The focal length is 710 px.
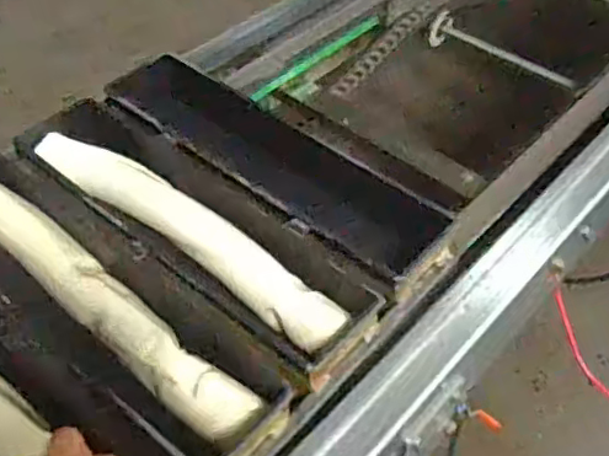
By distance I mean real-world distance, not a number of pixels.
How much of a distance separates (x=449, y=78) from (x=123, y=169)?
1.668 m

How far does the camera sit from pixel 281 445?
1.739 ft

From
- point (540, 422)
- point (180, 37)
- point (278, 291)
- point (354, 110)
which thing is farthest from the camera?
point (180, 37)

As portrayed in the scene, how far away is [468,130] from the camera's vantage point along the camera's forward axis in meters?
2.204

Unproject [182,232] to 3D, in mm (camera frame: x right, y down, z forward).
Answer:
(-110, 4, 641)

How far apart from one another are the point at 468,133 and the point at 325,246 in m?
1.699

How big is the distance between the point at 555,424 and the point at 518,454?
9.7 cm

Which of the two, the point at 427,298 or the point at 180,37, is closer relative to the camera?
the point at 427,298

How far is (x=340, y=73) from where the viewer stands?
1.069 m

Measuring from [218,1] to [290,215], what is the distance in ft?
7.373

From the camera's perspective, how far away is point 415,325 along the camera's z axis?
62.1cm

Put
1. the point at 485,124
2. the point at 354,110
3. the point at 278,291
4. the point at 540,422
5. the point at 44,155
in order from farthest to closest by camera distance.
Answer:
the point at 485,124
the point at 540,422
the point at 354,110
the point at 44,155
the point at 278,291

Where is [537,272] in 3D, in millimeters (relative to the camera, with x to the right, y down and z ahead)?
(228, 43, 709)

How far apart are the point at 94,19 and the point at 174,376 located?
90.99 inches

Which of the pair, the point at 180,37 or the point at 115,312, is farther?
the point at 180,37

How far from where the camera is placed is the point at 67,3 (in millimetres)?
2531

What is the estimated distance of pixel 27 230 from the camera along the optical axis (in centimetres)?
63.0

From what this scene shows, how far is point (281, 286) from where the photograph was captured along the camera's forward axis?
0.605 meters

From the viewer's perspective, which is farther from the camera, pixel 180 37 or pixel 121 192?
pixel 180 37

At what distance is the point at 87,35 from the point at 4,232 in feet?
7.076

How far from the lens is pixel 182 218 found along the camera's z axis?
64.6 centimetres

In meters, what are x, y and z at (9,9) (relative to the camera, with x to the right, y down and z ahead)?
(-1.028, -0.762, 2.426)

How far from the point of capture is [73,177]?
0.654 metres
